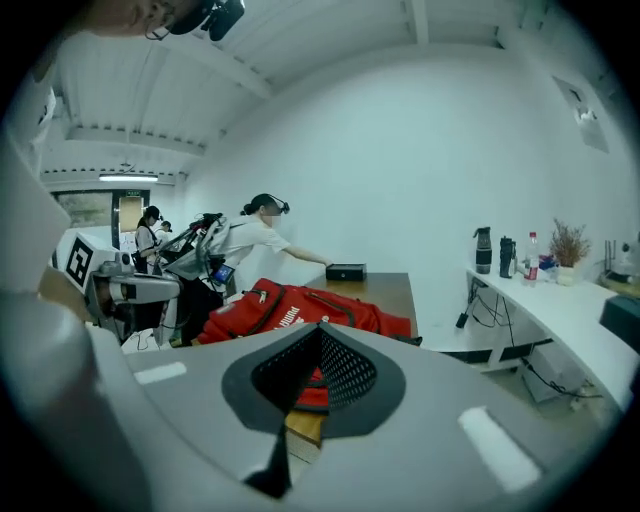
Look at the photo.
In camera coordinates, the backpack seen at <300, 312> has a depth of 0.343 m.
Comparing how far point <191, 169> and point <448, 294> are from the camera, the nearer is point <448, 294>.
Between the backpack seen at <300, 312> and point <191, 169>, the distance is 3.881 m.
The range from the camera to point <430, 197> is 0.784 m.
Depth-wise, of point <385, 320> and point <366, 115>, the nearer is point <385, 320>.
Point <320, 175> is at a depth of 1.117 m.
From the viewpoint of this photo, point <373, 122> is 0.858 m away.
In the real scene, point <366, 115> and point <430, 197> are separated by 0.765 m, point to point.
